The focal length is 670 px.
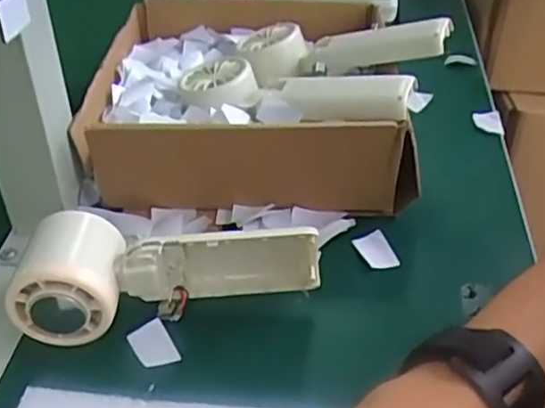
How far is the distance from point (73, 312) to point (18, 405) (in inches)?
2.05

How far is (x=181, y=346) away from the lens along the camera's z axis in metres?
0.370

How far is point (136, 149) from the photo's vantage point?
0.421 m

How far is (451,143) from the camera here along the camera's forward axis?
52.2cm

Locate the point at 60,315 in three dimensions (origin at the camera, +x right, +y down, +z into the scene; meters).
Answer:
(-0.111, 0.059, 0.352)

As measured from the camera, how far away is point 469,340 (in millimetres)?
285

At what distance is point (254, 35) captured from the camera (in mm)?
528

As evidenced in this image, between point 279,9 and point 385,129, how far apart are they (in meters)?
0.201

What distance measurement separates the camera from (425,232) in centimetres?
43.6

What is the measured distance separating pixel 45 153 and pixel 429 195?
0.250m

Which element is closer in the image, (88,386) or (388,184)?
(88,386)

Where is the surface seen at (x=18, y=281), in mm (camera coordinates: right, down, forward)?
(-132, 40, 349)

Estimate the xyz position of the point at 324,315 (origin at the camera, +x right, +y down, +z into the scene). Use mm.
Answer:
(31, 66, 395)

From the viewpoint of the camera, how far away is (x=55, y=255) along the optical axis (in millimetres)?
351

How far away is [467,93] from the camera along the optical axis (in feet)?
1.910

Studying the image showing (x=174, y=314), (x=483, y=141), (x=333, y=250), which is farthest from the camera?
(x=483, y=141)

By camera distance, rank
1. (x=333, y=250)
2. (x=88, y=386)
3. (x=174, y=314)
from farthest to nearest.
(x=333, y=250), (x=174, y=314), (x=88, y=386)

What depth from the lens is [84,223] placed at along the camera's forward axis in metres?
0.368

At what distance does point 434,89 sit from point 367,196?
0.590 feet

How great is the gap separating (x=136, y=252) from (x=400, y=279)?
0.164 meters

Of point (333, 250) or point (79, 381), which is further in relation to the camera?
point (333, 250)

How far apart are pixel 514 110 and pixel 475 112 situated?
17.9 cm

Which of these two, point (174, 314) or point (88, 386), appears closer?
point (88, 386)
